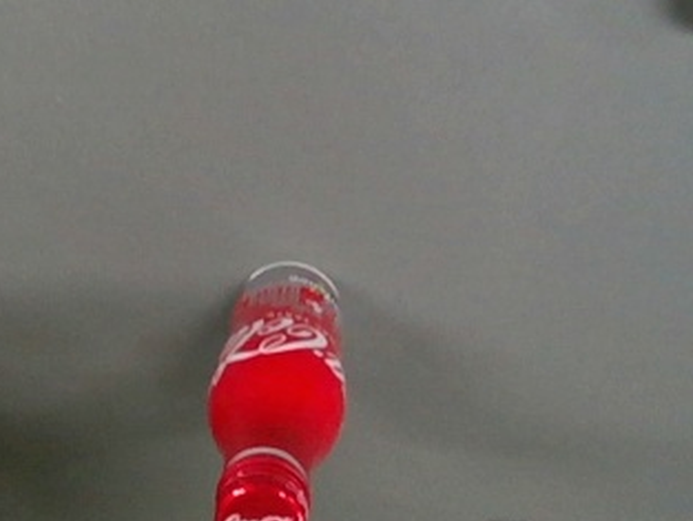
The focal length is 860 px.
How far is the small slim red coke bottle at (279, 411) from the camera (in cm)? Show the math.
True size ≈ 4.7 cm
Edge pixels: (209, 411), (344, 411)
Apparent size = 344 - 209 = 135 px
Distance = focal length × true size / apparent size = 860 × 4.7 / 135 = 29.9 cm
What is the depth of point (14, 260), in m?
0.42
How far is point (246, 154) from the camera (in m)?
0.41
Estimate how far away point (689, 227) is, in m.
0.41
